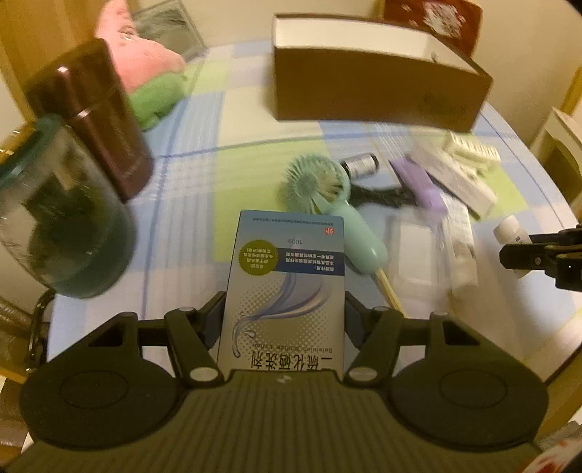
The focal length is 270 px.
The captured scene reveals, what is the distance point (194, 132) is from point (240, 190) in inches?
5.77

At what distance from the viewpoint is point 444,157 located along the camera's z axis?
29.2 centimetres

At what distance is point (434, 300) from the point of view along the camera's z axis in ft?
0.733

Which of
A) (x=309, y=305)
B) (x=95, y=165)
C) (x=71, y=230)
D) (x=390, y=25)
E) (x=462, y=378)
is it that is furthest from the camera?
(x=390, y=25)

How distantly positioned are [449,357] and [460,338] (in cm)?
1.9

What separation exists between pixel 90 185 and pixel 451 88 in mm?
463

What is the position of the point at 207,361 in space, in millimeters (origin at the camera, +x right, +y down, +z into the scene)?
(-21, 36, 67)

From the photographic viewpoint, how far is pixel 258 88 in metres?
0.439

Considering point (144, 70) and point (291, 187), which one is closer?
point (291, 187)

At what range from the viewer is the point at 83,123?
0.656ft

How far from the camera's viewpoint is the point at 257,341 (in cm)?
12.2

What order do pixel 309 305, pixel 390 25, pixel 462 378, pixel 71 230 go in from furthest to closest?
1. pixel 390 25
2. pixel 71 230
3. pixel 309 305
4. pixel 462 378

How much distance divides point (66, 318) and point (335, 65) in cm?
44.0

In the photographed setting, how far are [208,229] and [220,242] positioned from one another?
2.3 centimetres

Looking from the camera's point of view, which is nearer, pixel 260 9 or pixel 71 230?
pixel 71 230

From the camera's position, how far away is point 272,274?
139mm

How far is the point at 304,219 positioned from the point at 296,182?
0.107 meters

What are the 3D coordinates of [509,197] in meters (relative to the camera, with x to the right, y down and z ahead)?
(0.332, -0.050, 0.294)

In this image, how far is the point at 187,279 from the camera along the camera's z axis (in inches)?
9.61

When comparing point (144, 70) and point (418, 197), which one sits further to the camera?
point (144, 70)

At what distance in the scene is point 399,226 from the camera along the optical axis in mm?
273

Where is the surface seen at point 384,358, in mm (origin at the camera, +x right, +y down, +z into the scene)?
(28, 36, 66)

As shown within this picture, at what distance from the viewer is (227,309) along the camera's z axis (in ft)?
0.427
